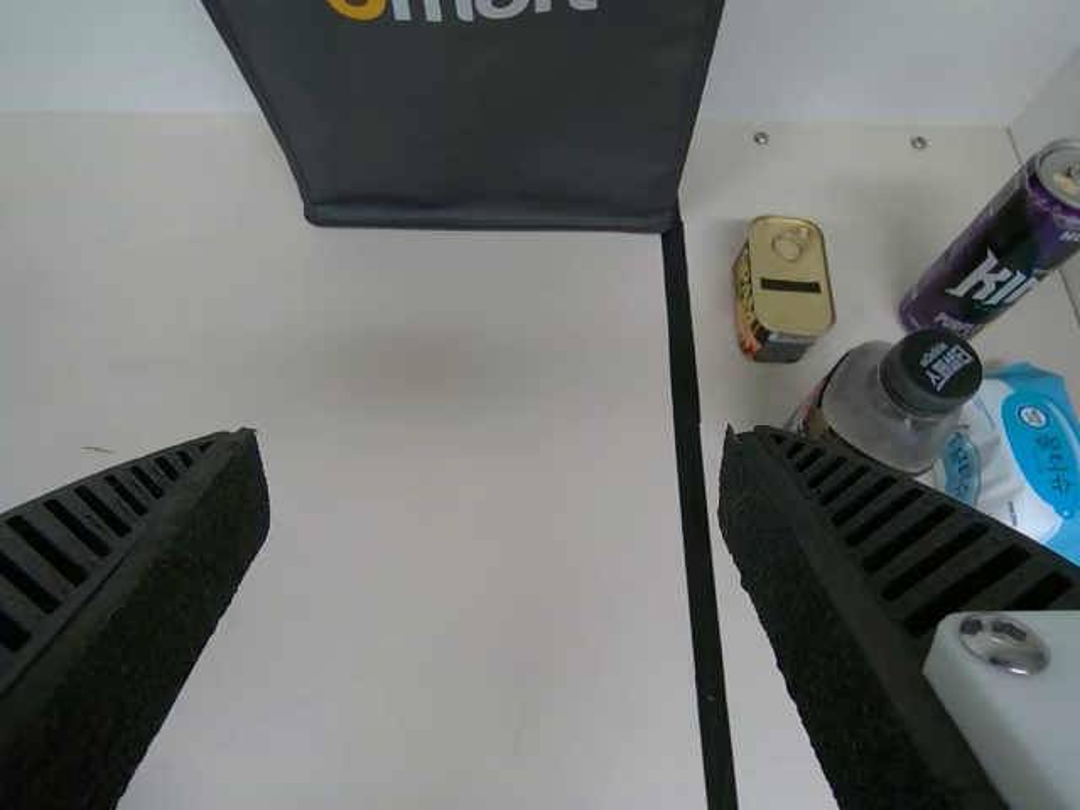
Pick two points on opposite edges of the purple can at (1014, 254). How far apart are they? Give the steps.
Actual span ≈ 5.4 cm
Edge pixels: (976, 219), (1040, 279)
Span in the image = √((1040 − 976)² + (279 − 219)²) = 88 px
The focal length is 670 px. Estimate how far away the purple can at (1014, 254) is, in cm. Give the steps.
Depth = focal length × actual span / span in the image = 670 × 5.4 / 88 = 41.1 cm
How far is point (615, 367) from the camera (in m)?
0.492
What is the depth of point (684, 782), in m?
0.381
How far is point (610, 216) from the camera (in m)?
0.534
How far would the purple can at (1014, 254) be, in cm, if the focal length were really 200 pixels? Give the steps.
Depth = focal length × actual span / span in the image = 200 × 5.4 / 88 = 12.3 cm
